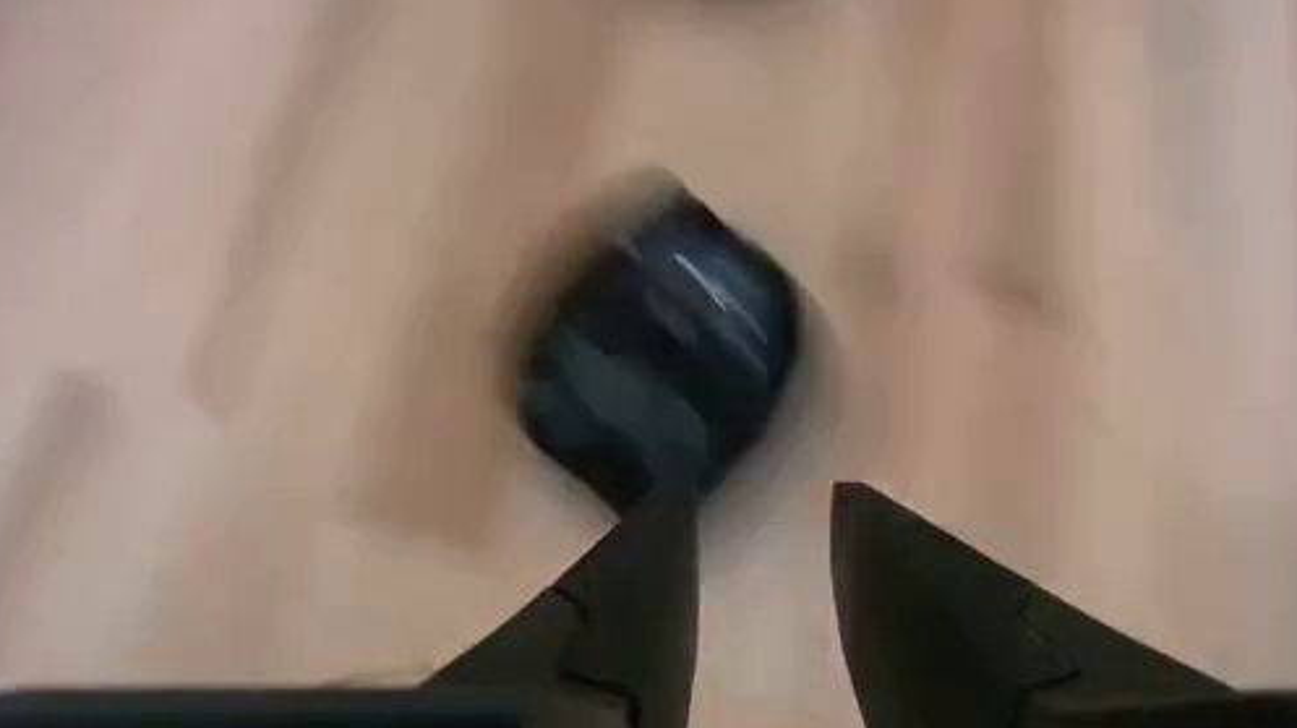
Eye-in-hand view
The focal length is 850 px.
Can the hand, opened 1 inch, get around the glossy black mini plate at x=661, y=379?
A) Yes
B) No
B
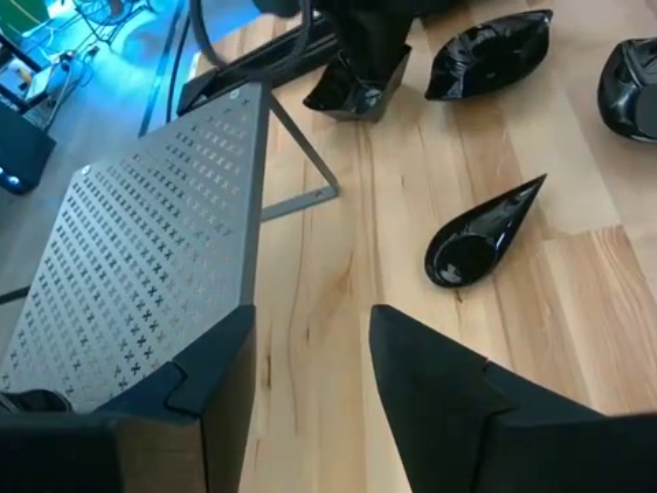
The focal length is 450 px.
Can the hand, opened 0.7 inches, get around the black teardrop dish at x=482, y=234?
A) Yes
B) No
B
